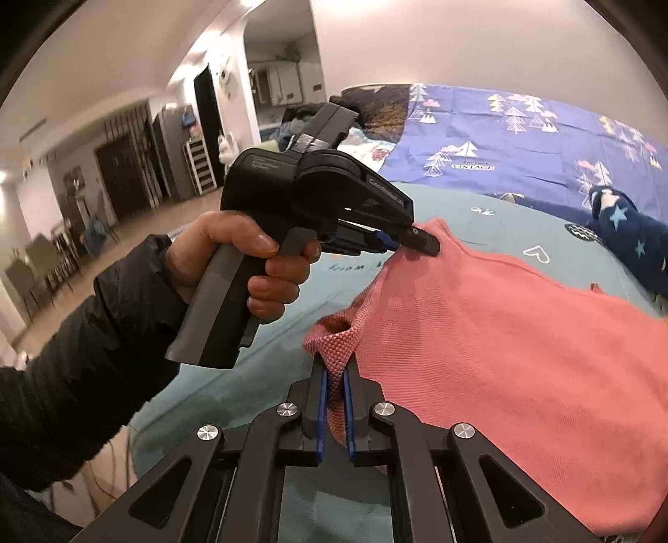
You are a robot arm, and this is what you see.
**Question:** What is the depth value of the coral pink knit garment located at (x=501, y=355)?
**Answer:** 142 mm

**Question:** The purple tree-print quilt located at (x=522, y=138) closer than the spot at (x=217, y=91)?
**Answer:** yes

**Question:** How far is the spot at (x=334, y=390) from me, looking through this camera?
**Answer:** 101 mm

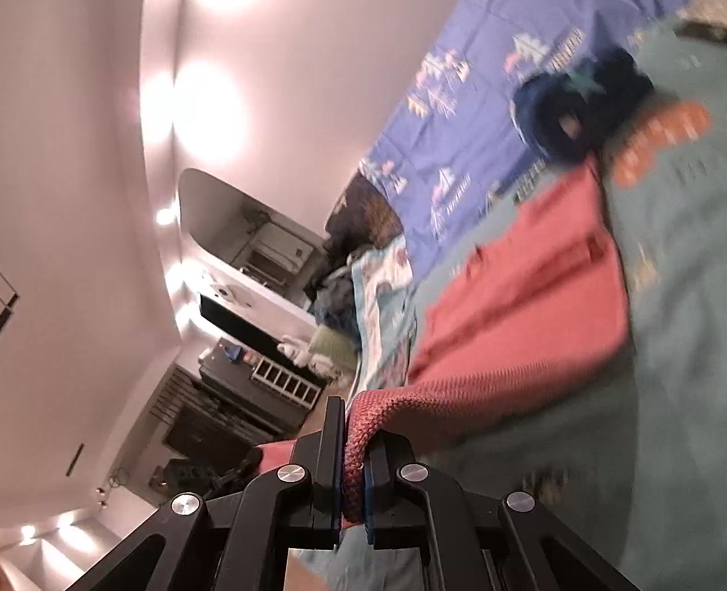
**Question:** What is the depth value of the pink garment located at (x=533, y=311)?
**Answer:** 330 mm

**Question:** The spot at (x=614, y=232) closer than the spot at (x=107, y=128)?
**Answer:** yes

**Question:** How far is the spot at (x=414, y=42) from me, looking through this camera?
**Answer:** 1149 mm

